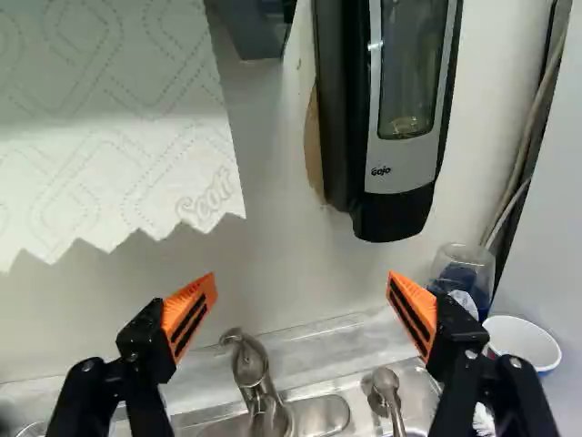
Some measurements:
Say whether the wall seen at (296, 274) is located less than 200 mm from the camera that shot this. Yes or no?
no
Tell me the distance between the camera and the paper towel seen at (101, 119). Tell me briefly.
Maybe 95 mm.
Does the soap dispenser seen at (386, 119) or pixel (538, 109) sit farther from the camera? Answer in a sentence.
That's pixel (538, 109).
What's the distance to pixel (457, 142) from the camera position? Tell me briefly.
Roughly 326 mm.
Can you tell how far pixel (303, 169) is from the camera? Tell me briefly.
Somewhere near 305 mm.
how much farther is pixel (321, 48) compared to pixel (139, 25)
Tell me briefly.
About 140 mm further away.
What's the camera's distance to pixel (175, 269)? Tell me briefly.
Around 337 mm.
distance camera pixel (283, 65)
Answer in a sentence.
It's roughly 250 mm from the lens.
